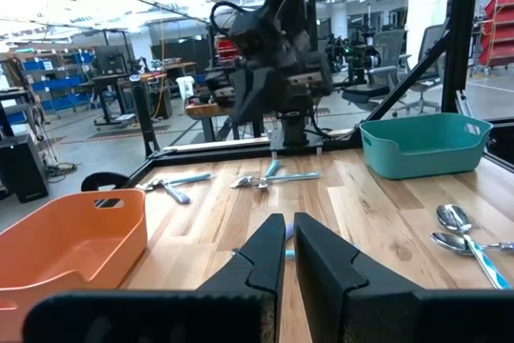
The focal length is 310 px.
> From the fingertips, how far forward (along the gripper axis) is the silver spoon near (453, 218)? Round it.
25 cm
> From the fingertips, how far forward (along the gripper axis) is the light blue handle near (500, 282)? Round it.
15 cm
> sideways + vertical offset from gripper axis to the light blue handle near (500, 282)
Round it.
22 cm right / 14 cm down
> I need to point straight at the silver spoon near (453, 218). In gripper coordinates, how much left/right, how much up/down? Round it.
23 cm right / 13 cm down
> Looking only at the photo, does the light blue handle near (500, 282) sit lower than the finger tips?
yes
